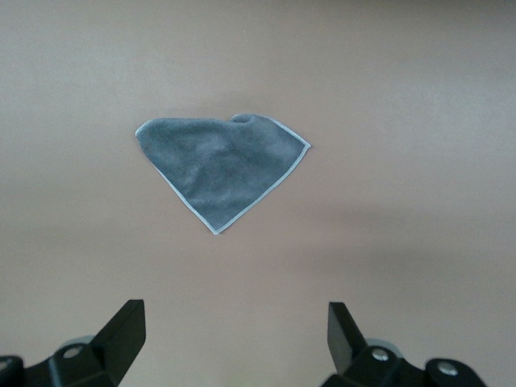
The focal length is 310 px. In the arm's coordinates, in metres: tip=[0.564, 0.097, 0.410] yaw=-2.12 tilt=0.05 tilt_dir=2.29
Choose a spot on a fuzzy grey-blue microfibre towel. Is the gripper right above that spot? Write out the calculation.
Fuzzy grey-blue microfibre towel: at (221, 165)
Spot straight below the gripper: (255, 191)
Offset right in the picture ≈ -0.059 m
Offset up in the picture ≈ 0.047 m
Picture right, in the arm's axes = (cos(yaw), sin(yaw)) = (cos(-2.12), sin(-2.12)) = (-0.522, -0.853)
Picture up, in the arm's axes = (-sin(yaw), cos(yaw)) = (0.853, -0.522)
Move = offset right × picture right + offset up × picture up = -0.059 × (-0.522, -0.853) + 0.047 × (0.853, -0.522) = (0.071, 0.026) m
Target = tip + move = (0.564, 0.097) + (0.071, 0.026) = (0.635, 0.123) m
Length of the move = √(0.071² + 0.026²) = 0.076 m
Lined up (within 0.02 m)? 0.076 ≥ 0.02, so no
